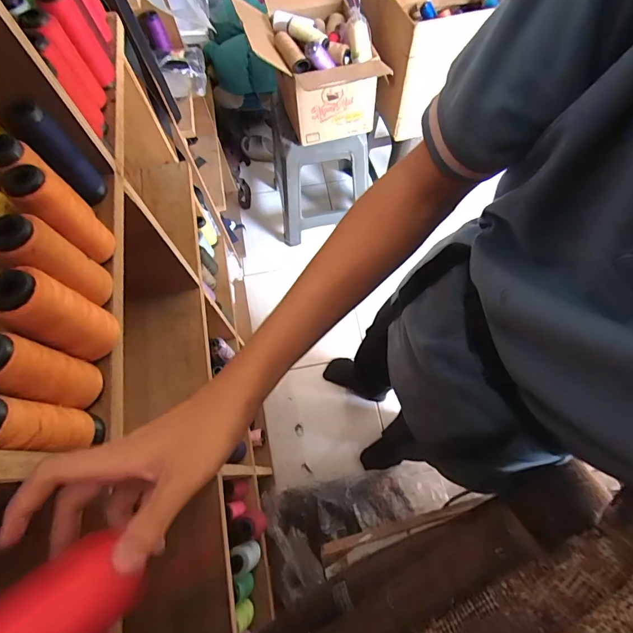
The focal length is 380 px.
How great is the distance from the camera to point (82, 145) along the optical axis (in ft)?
1.345

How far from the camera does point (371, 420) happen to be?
4.291ft

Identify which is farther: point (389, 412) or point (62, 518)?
point (389, 412)

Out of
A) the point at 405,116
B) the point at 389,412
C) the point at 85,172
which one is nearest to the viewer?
the point at 85,172

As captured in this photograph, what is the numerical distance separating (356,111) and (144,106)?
0.572 m

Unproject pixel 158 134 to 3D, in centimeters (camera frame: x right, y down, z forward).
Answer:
(-33.5, -39.4, 81.9)

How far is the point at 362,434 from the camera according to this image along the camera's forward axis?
1.287 m

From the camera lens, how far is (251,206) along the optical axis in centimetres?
161.6

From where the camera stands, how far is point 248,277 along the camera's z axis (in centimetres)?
148.2

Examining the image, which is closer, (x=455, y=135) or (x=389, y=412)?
(x=455, y=135)

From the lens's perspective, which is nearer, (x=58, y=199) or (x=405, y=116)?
(x=58, y=199)

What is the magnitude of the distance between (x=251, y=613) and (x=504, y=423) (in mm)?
732

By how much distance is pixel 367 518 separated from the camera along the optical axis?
1022 millimetres

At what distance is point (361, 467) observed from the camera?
124.7 centimetres

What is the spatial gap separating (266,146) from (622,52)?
1.666 metres

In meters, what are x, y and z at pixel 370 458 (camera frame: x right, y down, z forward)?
(0.176, 0.440, 1.232)

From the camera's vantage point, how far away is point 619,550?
0.245 m

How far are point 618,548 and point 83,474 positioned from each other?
334mm

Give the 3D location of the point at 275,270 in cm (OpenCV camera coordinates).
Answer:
(-15.3, -18.6, 151.9)

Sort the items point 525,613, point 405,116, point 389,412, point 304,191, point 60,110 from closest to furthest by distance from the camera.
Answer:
1. point 525,613
2. point 60,110
3. point 405,116
4. point 389,412
5. point 304,191

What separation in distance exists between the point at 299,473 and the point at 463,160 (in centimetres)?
112.3

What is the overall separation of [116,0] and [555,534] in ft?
3.059

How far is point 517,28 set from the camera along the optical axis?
212 mm
